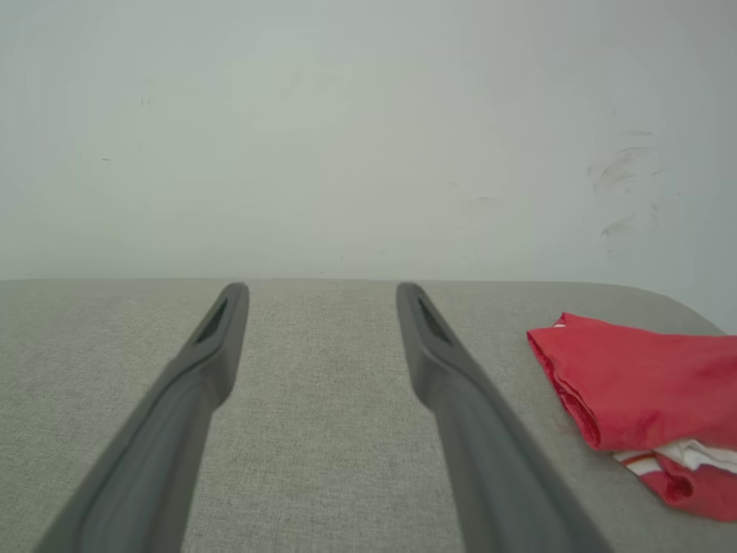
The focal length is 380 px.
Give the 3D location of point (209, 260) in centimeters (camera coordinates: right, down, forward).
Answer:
(-30.6, -3.1, 69.0)

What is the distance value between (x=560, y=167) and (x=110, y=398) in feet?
2.145

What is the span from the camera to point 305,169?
61.8cm

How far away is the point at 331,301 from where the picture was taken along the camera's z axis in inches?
17.66

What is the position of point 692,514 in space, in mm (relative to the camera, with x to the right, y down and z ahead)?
(186, 137, 230)

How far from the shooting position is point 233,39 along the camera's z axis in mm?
540

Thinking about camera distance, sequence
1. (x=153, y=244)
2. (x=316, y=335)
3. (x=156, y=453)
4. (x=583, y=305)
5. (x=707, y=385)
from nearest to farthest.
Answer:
(x=156, y=453) < (x=707, y=385) < (x=316, y=335) < (x=583, y=305) < (x=153, y=244)

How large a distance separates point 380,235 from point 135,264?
1.613ft

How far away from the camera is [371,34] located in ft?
1.755

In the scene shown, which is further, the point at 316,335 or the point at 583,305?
the point at 583,305

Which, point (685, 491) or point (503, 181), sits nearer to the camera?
point (685, 491)

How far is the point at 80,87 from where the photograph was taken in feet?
1.872

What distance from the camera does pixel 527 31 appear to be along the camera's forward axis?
0.530 m

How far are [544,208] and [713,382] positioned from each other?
395mm

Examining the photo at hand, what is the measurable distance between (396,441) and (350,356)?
0.097m

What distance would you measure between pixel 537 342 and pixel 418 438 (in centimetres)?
15.7

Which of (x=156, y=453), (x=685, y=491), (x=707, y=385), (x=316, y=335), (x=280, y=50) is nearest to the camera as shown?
(x=156, y=453)

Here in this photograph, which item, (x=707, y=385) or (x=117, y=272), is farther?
(x=117, y=272)

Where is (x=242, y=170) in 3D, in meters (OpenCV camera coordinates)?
(-0.215, -0.182, 0.621)

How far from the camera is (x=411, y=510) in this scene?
222 mm

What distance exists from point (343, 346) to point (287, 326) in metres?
0.072

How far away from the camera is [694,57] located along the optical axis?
53.6 cm

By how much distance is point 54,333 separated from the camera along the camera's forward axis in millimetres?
373
